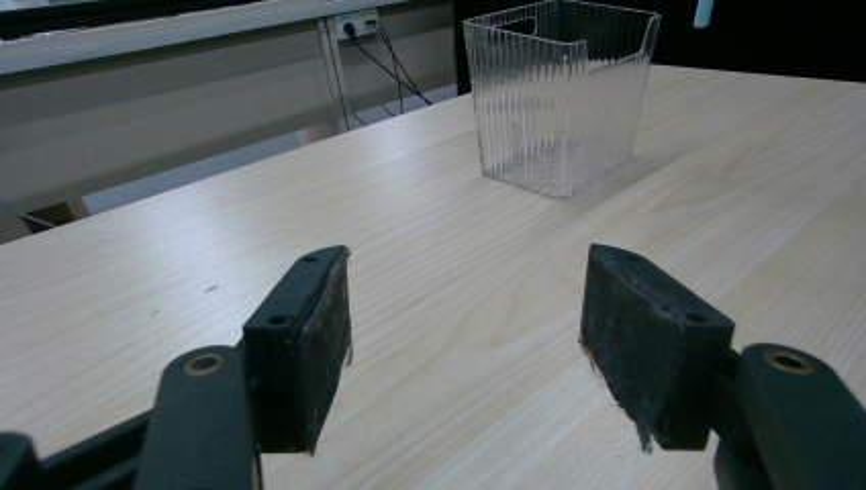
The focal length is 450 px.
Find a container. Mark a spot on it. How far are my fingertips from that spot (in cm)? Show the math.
Where the fingertips would meet: at (470, 274), depth ≈ 11.4 cm
Container: at (558, 54), depth ≈ 25.7 cm
Forward = object depth - fingertip depth = 25.7 - 11.4 = 14.3 cm
Right of the fingertips ≈ 6.4 cm
Down from the fingertips ≈ -11.9 cm
Straight-line distance = √(forward² + right² + down²) = √(14.3² + 6.4² + (-11.9)²) = 19.7 cm
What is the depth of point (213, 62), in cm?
123.7
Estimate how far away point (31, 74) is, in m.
1.033
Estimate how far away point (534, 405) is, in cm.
17.8
